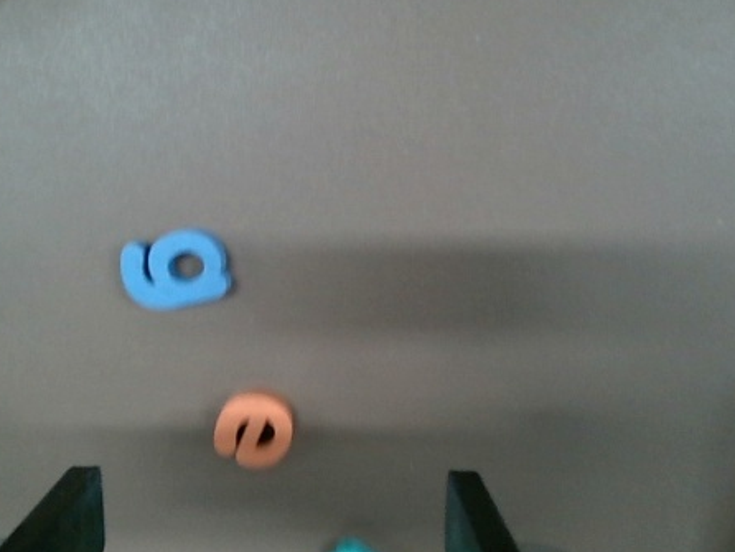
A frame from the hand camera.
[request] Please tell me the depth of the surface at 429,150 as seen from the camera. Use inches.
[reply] ~8.3 inches
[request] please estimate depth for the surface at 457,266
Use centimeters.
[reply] ~21.9 centimeters
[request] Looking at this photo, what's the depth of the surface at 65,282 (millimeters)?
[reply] ~209 millimeters
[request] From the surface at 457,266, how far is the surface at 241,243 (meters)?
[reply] ~0.073 meters
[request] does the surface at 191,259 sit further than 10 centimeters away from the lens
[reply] Yes
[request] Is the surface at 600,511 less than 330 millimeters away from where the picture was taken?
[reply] Yes
